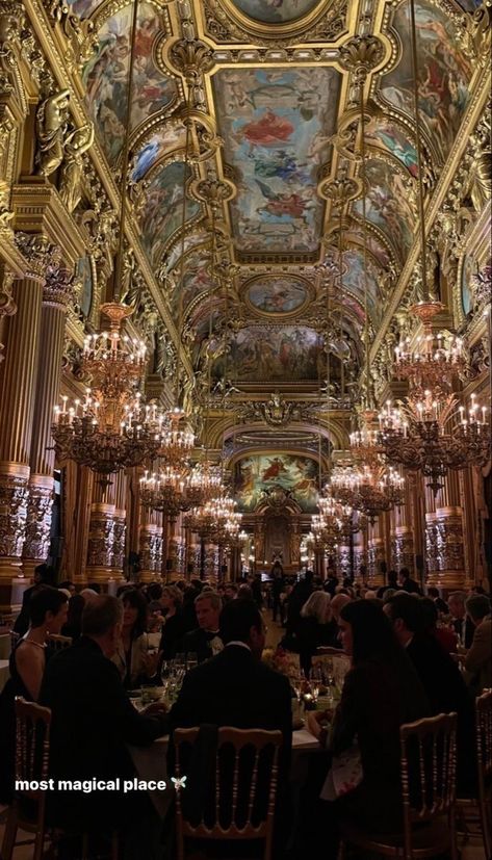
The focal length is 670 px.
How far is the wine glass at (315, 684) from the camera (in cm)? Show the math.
Opposite edges: (314, 663), (316, 699)
True size ~ 25.2 cm
Size in pixels = sqrt((316 - 314)**2 + (699 - 663)**2) = 36 px
Depth = focal length * true size / size in pixels = 670 * 25.2 / 36 = 469.0 cm
